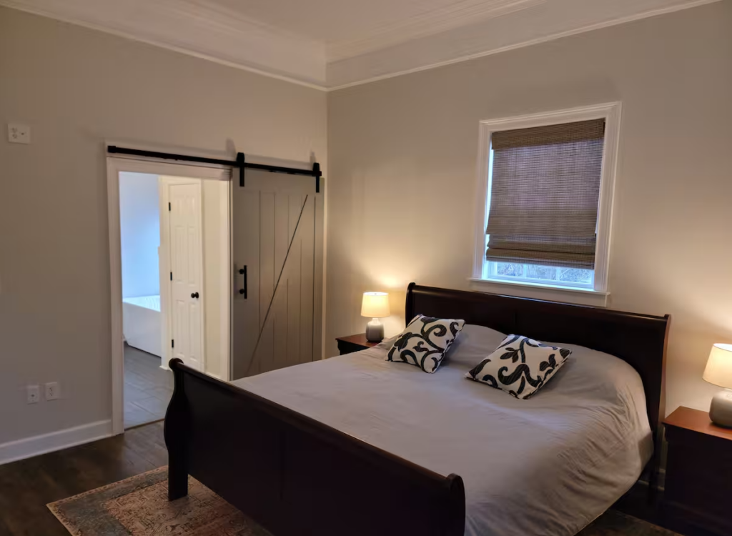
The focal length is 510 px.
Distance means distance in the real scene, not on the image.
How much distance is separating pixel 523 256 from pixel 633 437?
4.45 ft

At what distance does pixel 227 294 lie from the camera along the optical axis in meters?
4.28

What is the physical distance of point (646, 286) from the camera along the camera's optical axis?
304 cm

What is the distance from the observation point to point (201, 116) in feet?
13.0

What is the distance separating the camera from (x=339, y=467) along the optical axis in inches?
73.8

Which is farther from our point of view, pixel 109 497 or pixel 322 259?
pixel 322 259

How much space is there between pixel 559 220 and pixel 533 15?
54.2 inches

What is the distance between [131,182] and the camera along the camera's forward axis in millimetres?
6719

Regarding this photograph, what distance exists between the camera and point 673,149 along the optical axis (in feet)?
9.57

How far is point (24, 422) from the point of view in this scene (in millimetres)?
3248

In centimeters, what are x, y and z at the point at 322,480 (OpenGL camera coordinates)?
(-16, -81, -194)

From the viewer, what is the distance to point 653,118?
9.76ft

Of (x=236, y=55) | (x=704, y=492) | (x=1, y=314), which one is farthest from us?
(x=236, y=55)

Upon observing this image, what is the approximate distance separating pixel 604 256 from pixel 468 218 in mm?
1019

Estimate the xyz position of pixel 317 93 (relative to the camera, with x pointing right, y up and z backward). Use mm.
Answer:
(-449, 1619, -4738)

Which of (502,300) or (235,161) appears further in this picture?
(235,161)

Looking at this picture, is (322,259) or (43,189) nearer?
(43,189)

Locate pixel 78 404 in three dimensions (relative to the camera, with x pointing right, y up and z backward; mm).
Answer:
(-1951, -930, -3463)

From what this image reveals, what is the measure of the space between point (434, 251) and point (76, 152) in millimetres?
2622

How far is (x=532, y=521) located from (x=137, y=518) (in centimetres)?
196

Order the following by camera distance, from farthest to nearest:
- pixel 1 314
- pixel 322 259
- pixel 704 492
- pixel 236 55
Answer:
pixel 322 259
pixel 236 55
pixel 1 314
pixel 704 492

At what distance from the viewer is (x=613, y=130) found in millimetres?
3123

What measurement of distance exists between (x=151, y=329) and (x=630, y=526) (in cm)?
494
